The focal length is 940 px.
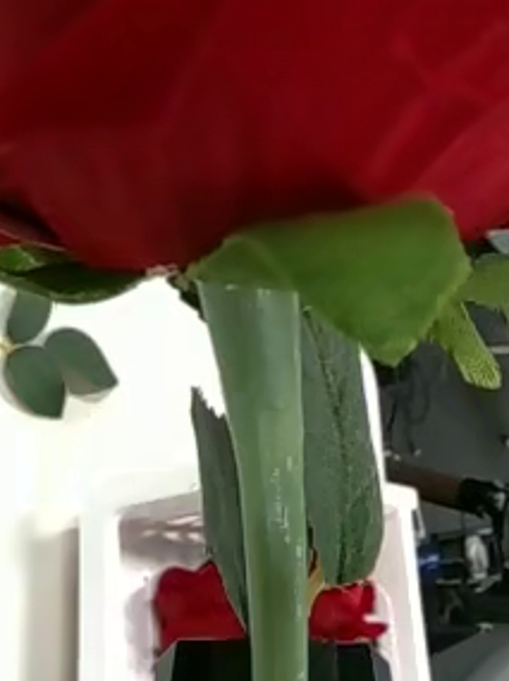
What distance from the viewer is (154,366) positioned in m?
0.70

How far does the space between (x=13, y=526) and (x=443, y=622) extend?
0.64 m

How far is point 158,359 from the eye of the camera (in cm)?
71.2

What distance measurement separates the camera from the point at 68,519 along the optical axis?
0.60 metres

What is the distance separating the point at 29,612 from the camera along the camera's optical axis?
565 millimetres

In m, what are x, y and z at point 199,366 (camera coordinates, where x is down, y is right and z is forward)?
(0.019, -0.043, 0.758)

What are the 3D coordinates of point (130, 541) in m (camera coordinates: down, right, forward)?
(0.128, -0.080, 0.634)

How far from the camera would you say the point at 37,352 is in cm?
59.7

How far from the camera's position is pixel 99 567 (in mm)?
567

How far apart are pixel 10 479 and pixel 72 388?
78mm

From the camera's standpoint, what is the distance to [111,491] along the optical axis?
582mm

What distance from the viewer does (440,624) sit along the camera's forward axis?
107.0 cm

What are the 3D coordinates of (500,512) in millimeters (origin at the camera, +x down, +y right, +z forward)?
(203, 295, 1156)

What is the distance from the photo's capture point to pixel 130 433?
0.67 m
